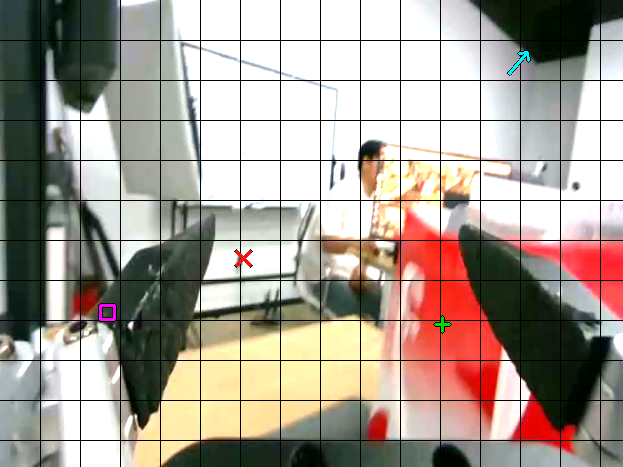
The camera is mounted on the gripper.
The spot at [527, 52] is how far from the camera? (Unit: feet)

Maybe 17.8 ft.

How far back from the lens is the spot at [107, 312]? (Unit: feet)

0.3 ft from the camera.

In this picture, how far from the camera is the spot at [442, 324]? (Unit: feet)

Its depth is about 0.9 ft.

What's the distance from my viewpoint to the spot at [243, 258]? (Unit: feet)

Looks like 10.4 ft.

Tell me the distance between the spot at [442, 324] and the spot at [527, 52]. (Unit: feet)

About 22.1 ft apart.

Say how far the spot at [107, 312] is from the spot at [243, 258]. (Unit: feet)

Approximately 10.4 ft.

